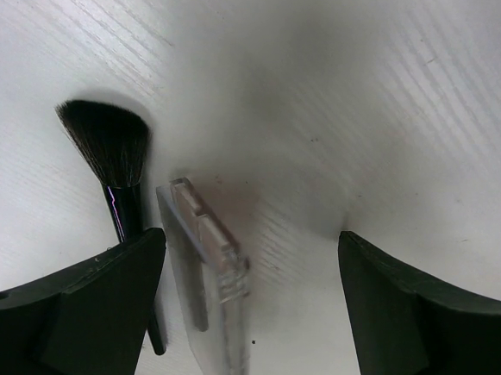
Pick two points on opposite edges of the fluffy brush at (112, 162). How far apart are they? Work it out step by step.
Physical span ≈ 2.2 cm
Opposite edges: (94, 172), (148, 146)
Span in pixels = √((148 − 94)² + (172 − 146)²) = 60 px
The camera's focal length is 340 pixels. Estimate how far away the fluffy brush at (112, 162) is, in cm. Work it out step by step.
Depth = focal length × physical span / span in pixels = 340 × 2.2 / 60 = 12.5 cm
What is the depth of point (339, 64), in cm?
10.3
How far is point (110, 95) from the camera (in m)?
0.114
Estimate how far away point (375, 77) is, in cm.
10.5
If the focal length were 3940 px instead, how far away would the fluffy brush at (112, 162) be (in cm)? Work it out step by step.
Depth = focal length × physical span / span in pixels = 3940 × 2.2 / 60 = 144.5 cm
